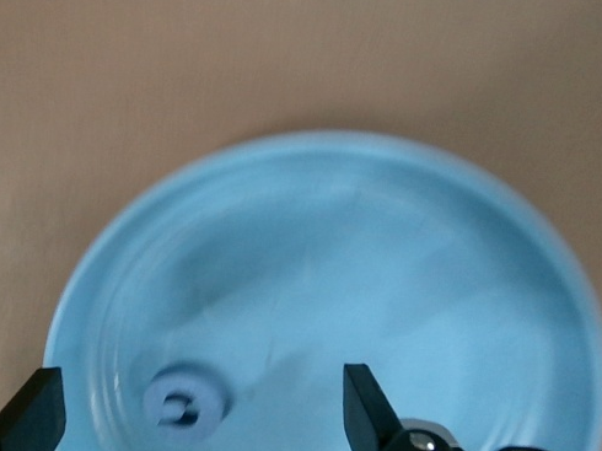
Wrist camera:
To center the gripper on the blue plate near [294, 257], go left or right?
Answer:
Looks like right.
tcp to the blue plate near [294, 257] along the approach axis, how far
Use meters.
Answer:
Roughly 0.020 m ahead of the tips.
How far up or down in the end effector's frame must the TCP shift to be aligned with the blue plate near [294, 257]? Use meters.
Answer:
It's 0.036 m up.
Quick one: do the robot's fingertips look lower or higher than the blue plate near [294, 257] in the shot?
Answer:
In the shot, the robot's fingertips appear lower than the blue plate near [294, 257].
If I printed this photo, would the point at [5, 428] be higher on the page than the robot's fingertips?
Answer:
No.
